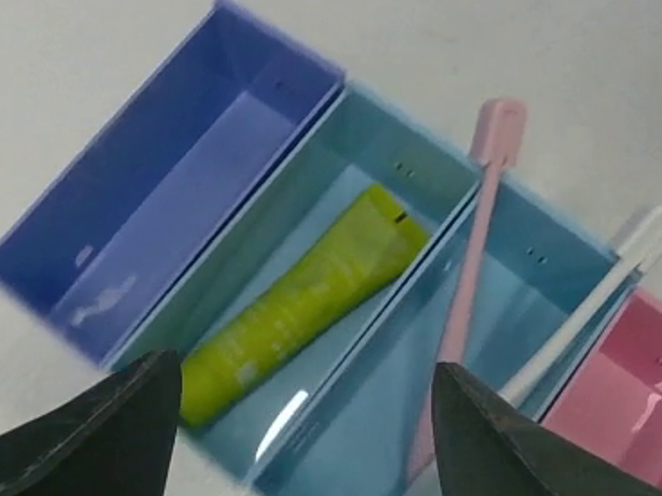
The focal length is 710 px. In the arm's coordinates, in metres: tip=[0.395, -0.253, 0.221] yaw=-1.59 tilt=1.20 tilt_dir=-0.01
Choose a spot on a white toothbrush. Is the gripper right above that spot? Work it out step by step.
White toothbrush: pixel (661, 226)
Spot straight below the gripper: (329, 459)
Gap right in the picture ~ 0.131 m
Gap up in the picture ~ 0.083 m
Picture right, in the arm's axes = (cos(yaw), sin(yaw)) = (cos(-1.59), sin(-1.59)) = (-0.019, -1.000)
Picture up, in the arm's axes = (-sin(yaw), cos(yaw)) = (1.000, -0.019)
Move = gap right * picture right + gap up * picture up = 0.131 * (-0.019, -1.000) + 0.083 * (1.000, -0.019) = (0.081, -0.133) m
New position = tip + move = (0.395, -0.253) + (0.081, -0.133) = (0.476, -0.386) m
Length of the move = sqrt(0.081**2 + (-0.133)**2) = 0.156 m
Lined up (within 0.02 m)? 0.156 >= 0.02, so no
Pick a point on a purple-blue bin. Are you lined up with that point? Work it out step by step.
Purple-blue bin: pixel (119, 226)
Spot straight below the gripper: (329, 459)
Gap right in the picture ~ -0.110 m
Gap up in the picture ~ 0.117 m
Picture right, in the arm's axes = (cos(yaw), sin(yaw)) = (cos(-1.59), sin(-1.59)) = (-0.019, -1.000)
Picture up, in the arm's axes = (-sin(yaw), cos(yaw)) = (1.000, -0.019)
Move = gap right * picture right + gap up * picture up = -0.110 * (-0.019, -1.000) + 0.117 * (1.000, -0.019) = (0.119, 0.108) m
New position = tip + move = (0.395, -0.253) + (0.119, 0.108) = (0.514, -0.145) m
Length of the move = sqrt(0.119**2 + 0.108**2) = 0.161 m
Lined up (within 0.02 m)? 0.161 >= 0.02, so no
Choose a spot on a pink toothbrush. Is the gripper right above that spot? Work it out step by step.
Pink toothbrush: pixel (500, 127)
Spot straight below the gripper: (329, 459)
Gap right in the picture ~ 0.071 m
Gap up in the picture ~ 0.123 m
Picture right, in the arm's axes = (cos(yaw), sin(yaw)) = (cos(-1.59), sin(-1.59)) = (-0.019, -1.000)
Picture up, in the arm's axes = (-sin(yaw), cos(yaw)) = (1.000, -0.019)
Move = gap right * picture right + gap up * picture up = 0.071 * (-0.019, -1.000) + 0.123 * (1.000, -0.019) = (0.122, -0.073) m
New position = tip + move = (0.395, -0.253) + (0.122, -0.073) = (0.517, -0.326) m
Length of the move = sqrt(0.122**2 + (-0.073)**2) = 0.142 m
Lined up (within 0.02 m)? 0.142 >= 0.02, so no
